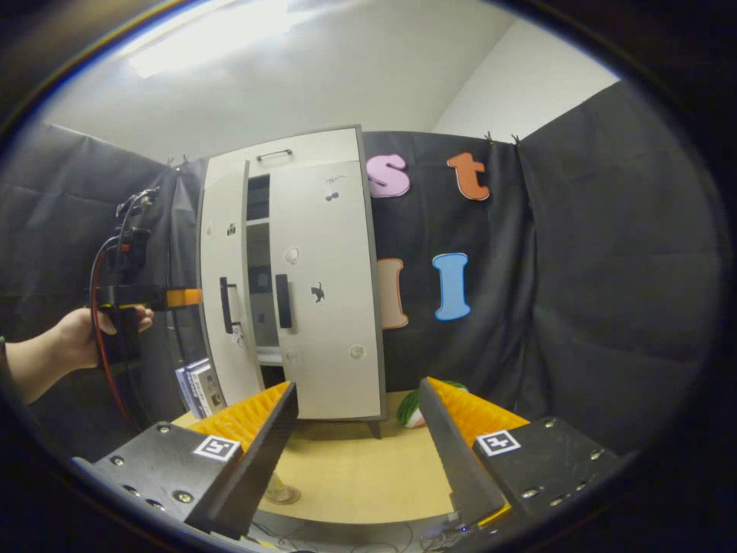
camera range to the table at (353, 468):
0.480 meters.
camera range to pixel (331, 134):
0.627 meters.
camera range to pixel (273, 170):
0.620 meters.
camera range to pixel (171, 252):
0.879 meters.
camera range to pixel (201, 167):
0.926 meters.
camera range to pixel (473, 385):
0.992 meters.
